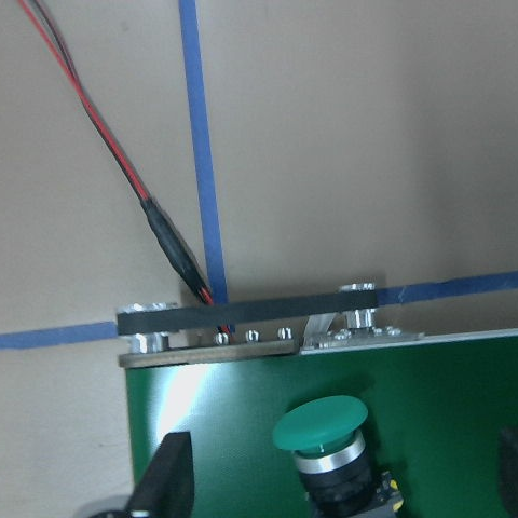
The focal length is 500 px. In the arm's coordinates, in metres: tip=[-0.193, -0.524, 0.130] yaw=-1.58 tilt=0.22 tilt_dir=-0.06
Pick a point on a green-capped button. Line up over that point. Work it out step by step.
Green-capped button: at (318, 426)
Going straight down, the gripper lands at: (331, 409)
Error right in the image ≈ -0.005 m
Error up in the image ≈ -0.007 m
Image right, in the arm's axes = (cos(yaw), sin(yaw)) = (cos(-1.58), sin(-1.58)) = (-0.009, -1.000)
Image up, in the arm's axes = (-sin(yaw), cos(yaw)) = (1.000, -0.009)
Move = error right * image right + error up * image up = -0.005 * (-0.009, -1.000) + (-0.007) * (1.000, -0.009) = (-0.007, 0.005) m
Target = tip + move = (-0.193, -0.524) + (-0.007, 0.005) = (-0.200, -0.519) m
Distance to move = sqrt((-0.007)^2 + 0.005^2) = 0.009 m
Lined up before moving (within 0.02 m)? 0.009 < 0.02, so yes
